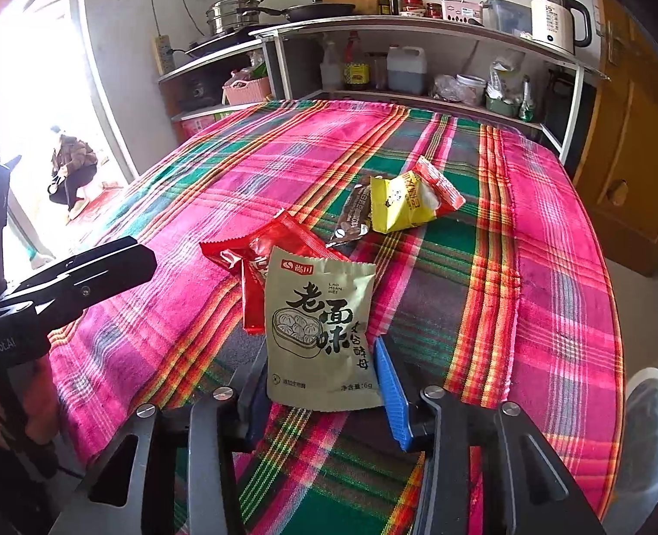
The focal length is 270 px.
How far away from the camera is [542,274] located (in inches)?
5.43

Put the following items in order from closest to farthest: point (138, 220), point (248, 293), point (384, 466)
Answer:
point (384, 466)
point (248, 293)
point (138, 220)

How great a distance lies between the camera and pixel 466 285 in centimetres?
14.2

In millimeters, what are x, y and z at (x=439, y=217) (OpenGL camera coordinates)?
(82, 38, -184)

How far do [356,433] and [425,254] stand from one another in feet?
0.368

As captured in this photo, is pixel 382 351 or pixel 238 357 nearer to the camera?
pixel 382 351

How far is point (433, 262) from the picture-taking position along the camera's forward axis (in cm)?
15.6

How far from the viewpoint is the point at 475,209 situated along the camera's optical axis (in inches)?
7.39

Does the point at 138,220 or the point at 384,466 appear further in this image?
the point at 138,220

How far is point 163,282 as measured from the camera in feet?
0.554

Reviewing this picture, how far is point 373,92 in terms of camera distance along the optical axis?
37.26 inches

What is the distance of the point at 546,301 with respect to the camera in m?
0.126

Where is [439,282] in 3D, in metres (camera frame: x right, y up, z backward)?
(0.064, -0.008, -0.146)

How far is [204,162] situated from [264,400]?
0.320 metres

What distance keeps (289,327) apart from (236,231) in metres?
0.115

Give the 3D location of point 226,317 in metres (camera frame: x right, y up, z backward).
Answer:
(-0.059, -0.029, -0.144)

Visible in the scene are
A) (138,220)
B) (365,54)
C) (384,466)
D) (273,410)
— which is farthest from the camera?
(365,54)

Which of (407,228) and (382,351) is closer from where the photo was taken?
(382,351)

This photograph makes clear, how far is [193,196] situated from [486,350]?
0.283 meters

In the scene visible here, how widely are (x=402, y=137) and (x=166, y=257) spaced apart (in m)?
0.286

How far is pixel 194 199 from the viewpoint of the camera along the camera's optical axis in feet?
0.788

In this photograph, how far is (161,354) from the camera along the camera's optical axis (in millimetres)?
130

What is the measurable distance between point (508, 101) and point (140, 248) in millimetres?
1175
